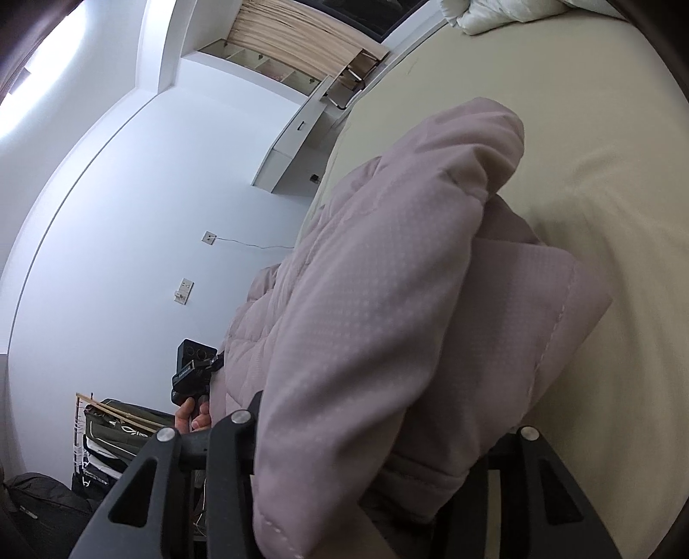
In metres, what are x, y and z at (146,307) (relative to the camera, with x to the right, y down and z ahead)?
(-1.356, 0.081, 1.420)

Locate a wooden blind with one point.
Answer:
(293,38)

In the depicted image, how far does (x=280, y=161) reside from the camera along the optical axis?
172.7 cm

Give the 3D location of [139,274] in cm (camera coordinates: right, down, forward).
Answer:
(-142.1, -14.4, 141.1)

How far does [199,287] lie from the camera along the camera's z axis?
1.650m

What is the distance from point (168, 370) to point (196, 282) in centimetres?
65.8

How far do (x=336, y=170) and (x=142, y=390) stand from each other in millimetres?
1809

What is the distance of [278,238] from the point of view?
2.035 m

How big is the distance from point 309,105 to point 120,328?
2.323m

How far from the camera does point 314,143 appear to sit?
7.620 ft

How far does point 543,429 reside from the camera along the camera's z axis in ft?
0.334

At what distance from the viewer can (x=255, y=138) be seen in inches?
76.49

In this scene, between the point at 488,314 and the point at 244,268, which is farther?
the point at 244,268

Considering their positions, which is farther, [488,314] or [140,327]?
[140,327]

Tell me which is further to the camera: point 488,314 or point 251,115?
point 251,115

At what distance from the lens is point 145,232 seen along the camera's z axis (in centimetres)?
145.1

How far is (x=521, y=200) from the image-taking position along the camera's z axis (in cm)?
17.5

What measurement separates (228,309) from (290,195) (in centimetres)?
110.6
